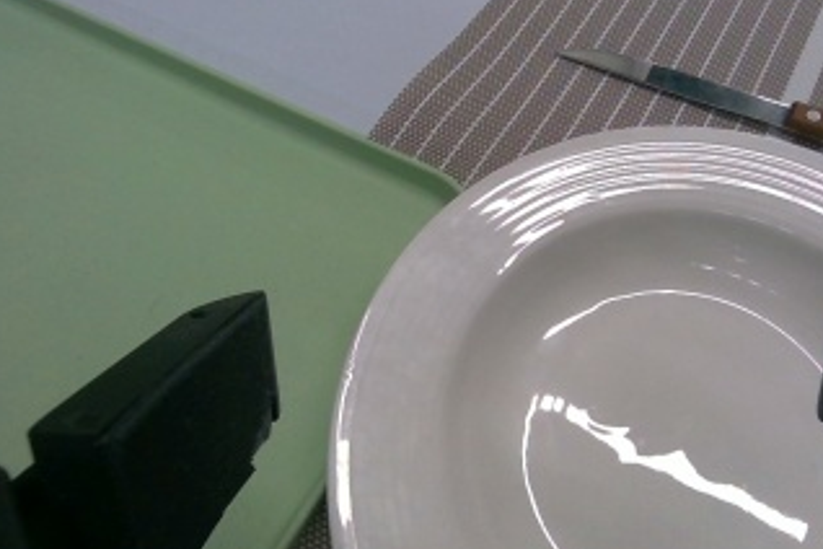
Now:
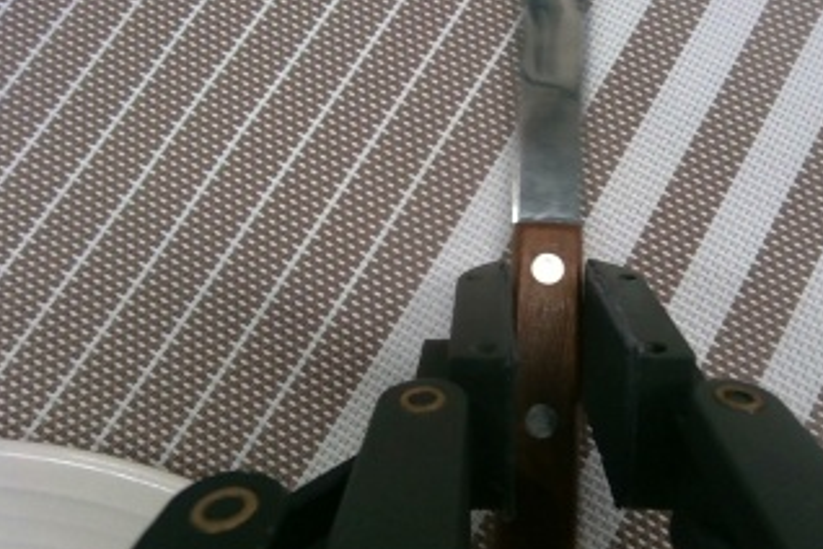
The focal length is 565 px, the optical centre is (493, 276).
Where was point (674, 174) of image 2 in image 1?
out of view
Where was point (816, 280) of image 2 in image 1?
out of view
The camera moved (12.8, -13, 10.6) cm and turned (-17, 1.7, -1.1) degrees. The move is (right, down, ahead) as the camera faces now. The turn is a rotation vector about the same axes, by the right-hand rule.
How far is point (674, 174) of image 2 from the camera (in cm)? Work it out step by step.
Same point in image 1: out of view, so can't triangulate
Estimated depth ≈ 11.8 cm
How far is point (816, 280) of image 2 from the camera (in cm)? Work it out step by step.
Same point in image 1: out of view, so can't triangulate
Estimated depth ≈ 11.3 cm
